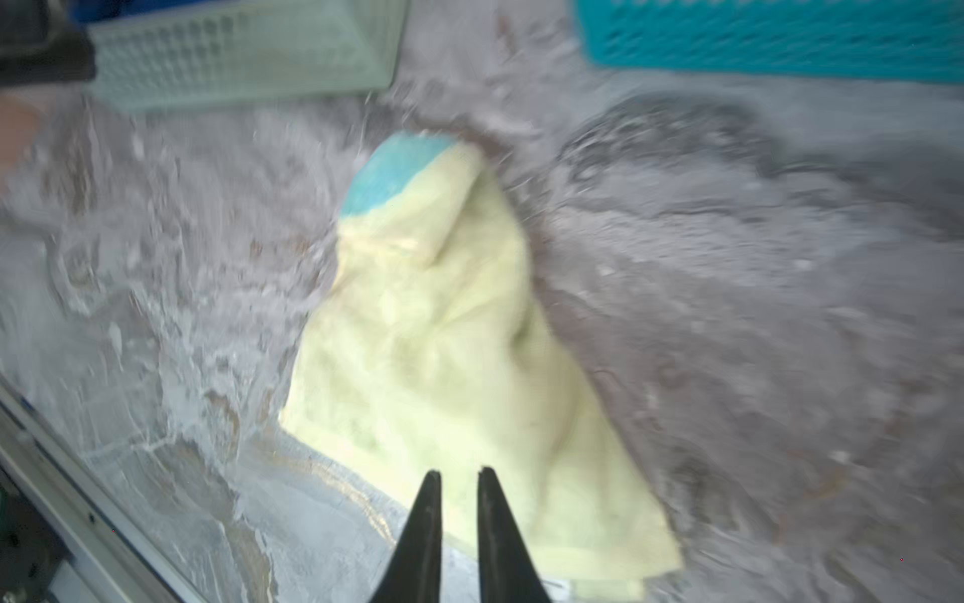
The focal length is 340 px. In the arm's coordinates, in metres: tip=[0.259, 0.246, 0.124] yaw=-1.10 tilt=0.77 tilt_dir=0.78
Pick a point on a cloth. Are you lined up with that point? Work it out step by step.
Cloth: pixel (437, 378)
Spot straight below the gripper: (502, 444)
Offset right in the image ≈ -0.037 m
Offset up in the image ≈ 0.031 m
Image right, in the arm's axes = (cos(yaw), sin(yaw)) = (cos(-1.10), sin(-1.10)) = (0.454, -0.891)
Image up, in the arm's axes = (-sin(yaw), cos(yaw)) = (0.891, 0.454)
Move = offset right × image right + offset up × image up = -0.037 × (0.454, -0.891) + 0.031 × (0.891, 0.454) = (0.011, 0.047) m
Goal = tip + move = (0.259, 0.246) + (0.011, 0.047) = (0.270, 0.293) m
Distance to move = √(0.011² + 0.047²) = 0.048 m
Lined up (within 0.02 m)? 0.048 ≥ 0.02, so no
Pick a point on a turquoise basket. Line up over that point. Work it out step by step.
Turquoise basket: pixel (848, 38)
Spot straight below the gripper: (502, 444)
Offset right in the image ≈ 0.171 m
Offset up in the image ≈ 0.173 m
Image right, in the arm's axes = (cos(yaw), sin(yaw)) = (cos(-1.10), sin(-1.10)) = (0.454, -0.891)
Image up, in the arm's axes = (-sin(yaw), cos(yaw)) = (0.891, 0.454)
Move = offset right × image right + offset up × image up = 0.171 × (0.454, -0.891) + 0.173 × (0.891, 0.454) = (0.232, -0.074) m
Goal = tip + move = (0.259, 0.246) + (0.232, -0.074) = (0.491, 0.172) m
Distance to move = √(0.232² + (-0.074)²) = 0.244 m
Lined up before the move (within 0.02 m)? 0.244 ≥ 0.02, so no
